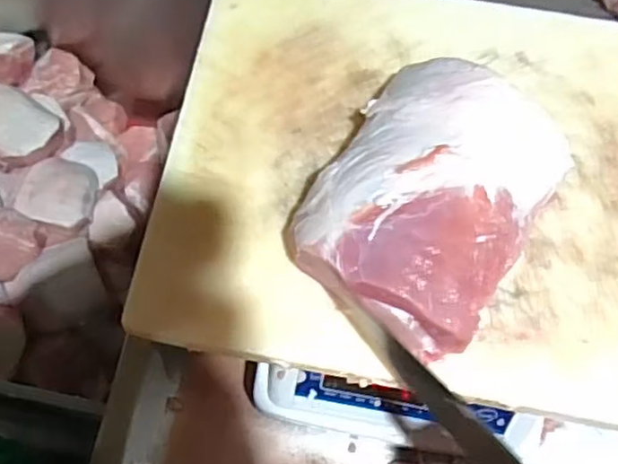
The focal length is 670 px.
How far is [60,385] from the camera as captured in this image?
1.000m

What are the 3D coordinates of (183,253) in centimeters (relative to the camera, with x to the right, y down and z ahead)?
(-8.2, 1.4, 43.3)

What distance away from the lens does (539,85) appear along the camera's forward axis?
506 mm

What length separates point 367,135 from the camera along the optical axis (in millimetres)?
437

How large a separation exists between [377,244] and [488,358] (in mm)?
108

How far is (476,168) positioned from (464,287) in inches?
2.87

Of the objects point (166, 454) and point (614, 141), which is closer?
point (614, 141)

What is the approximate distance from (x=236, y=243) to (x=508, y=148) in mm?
181

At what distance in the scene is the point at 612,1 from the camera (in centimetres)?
76.2

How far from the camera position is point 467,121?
41.2 centimetres

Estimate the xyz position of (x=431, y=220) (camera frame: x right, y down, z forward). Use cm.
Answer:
(7.0, -0.6, 38.9)

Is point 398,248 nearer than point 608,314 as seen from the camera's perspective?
Yes

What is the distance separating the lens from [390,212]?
15.43 inches

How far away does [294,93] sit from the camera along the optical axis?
494mm

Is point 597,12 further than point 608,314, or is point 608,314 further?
point 597,12

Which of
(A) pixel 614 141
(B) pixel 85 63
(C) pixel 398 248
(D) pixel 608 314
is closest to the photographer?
(C) pixel 398 248

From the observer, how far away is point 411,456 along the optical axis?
56.0cm

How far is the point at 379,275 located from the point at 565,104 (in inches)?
8.72

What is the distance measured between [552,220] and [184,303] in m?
0.255

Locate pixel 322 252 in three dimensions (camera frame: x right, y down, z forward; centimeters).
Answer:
(0.8, 1.2, 39.3)

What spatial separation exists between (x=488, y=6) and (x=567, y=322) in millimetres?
255

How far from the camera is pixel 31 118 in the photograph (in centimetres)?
110.4

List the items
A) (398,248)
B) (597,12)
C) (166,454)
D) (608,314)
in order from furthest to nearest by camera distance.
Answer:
(597,12), (166,454), (608,314), (398,248)
